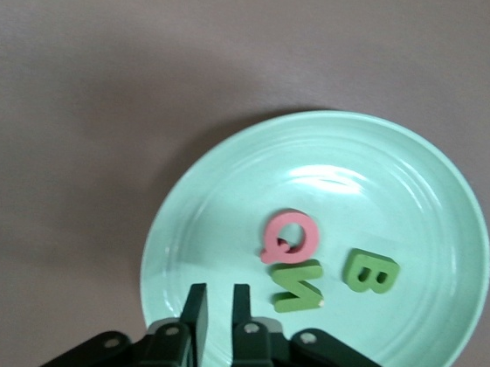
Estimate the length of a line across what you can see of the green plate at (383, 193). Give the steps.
Physical size ≈ 18.7 cm
Edge pixels: (145, 250), (488, 247)
Apparent size = √((488 − 145)² + (250 − 247)²) = 343 px
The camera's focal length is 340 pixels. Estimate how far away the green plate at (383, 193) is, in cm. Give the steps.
Distance = focal length × physical size ÷ apparent size = 340 × 18.7 ÷ 343 = 18.5 cm
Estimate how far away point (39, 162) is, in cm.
19.0
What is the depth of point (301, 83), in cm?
18.8
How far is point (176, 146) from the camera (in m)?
0.192
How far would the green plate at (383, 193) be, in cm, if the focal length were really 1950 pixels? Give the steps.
Distance = focal length × physical size ÷ apparent size = 1950 × 18.7 ÷ 343 = 106.3 cm
